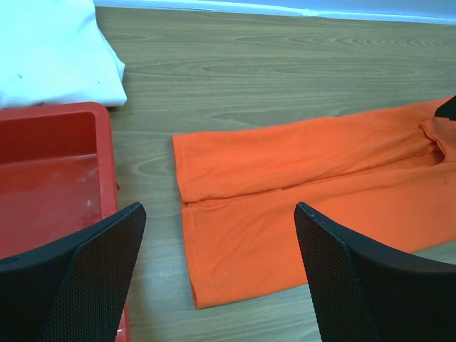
> What lateral offset separates the rigid red plastic bin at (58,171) from the gripper's fingertips?
Close to 196 mm left.
> Find: distance between gripper tips and the orange cloth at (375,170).
Around 322 mm, I'd say.
> In the approach direction, what's the distance between the fingertips and the rigid red plastic bin?
Something like 131 mm.
